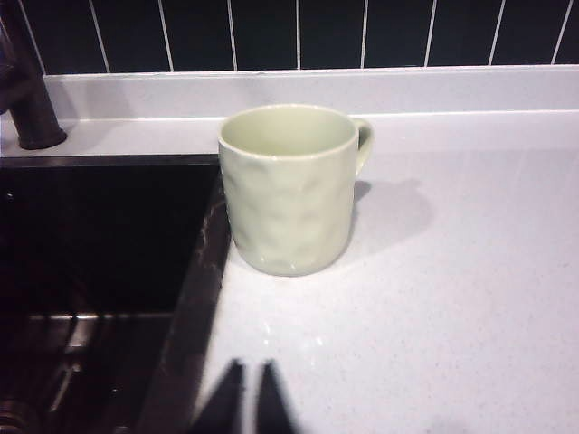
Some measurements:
how much further does the gripper need to advance to be level with the mug
A: 27.2 centimeters
B: 8.8 centimeters
C: 15.4 centimeters
C
In which direction and by how much should the end effector translate sideways to align with the mug (cm)?
right 0.5 centimeters
